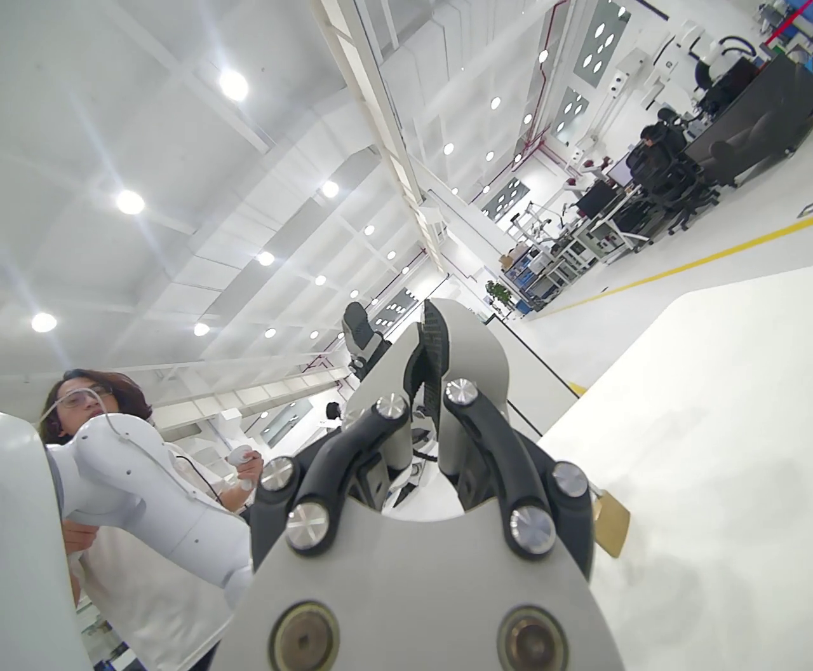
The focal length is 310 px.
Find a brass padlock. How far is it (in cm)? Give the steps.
Position in the image: (613, 521)
Endpoints: (609, 492), (615, 558)
Size in pixels = √((615 - 609)² + (558 - 492)²) = 66 px
True size ≈ 5.4 cm
Depth = focal length × true size / size in pixels = 310 × 5.4 / 66 = 25.4 cm
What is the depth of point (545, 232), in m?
5.84
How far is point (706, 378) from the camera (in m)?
0.32
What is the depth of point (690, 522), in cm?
21.6
